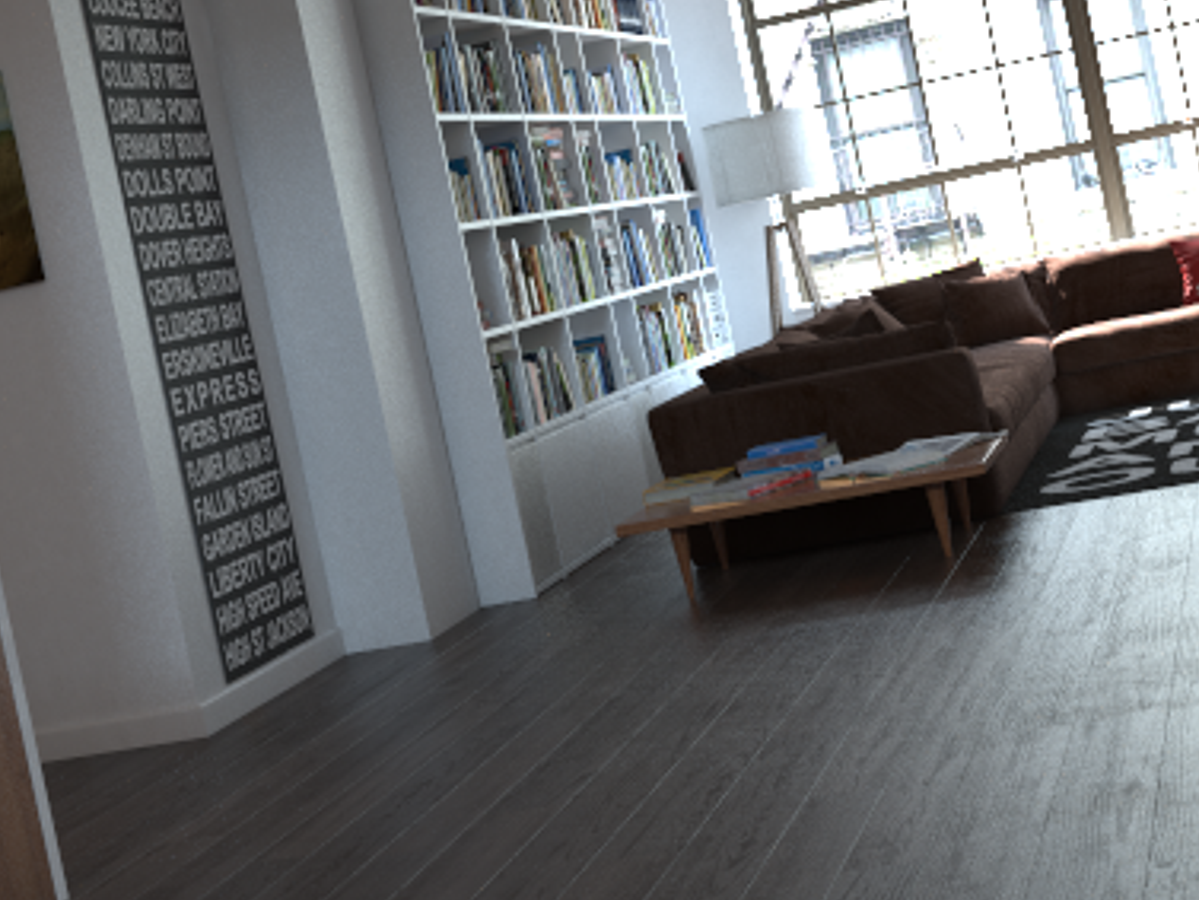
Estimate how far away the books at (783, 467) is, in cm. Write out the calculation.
Endpoints: (736, 466), (843, 462)
Real size ≈ 34.3 cm
Apparent size = √((843 - 736)² + (466 - 462)²) = 107 px
Focal length ≈ 2820 px
Distance from the camera = focal length · real size / apparent size = 2820 · 34.3 / 107 = 904.0 cm
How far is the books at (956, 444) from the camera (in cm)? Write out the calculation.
Endpoints: (909, 455), (996, 433)
Real size ≈ 27.8 cm
Apparent size = √((996 - 909)² + (455 - 433)²) = 90 px
Distance from the camera = focal length · real size / apparent size = 2820 · 27.8 / 90 = 871.1 cm
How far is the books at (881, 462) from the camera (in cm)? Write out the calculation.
Endpoints: (821, 483), (943, 449)
Real size ≈ 38.4 cm
Apparent size = √((943 - 821)² + (483 - 449)²) = 127 px
Distance from the camera = focal length · real size / apparent size = 2820 · 38.4 / 127 = 852.7 cm
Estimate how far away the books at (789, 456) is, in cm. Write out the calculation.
Endpoints: (737, 466), (841, 453)
Real size ≈ 33.4 cm
Apparent size = √((841 - 737)² + (466 - 453)²) = 105 px
Distance from the camera = focal length · real size / apparent size = 2820 · 33.4 / 105 = 897.0 cm
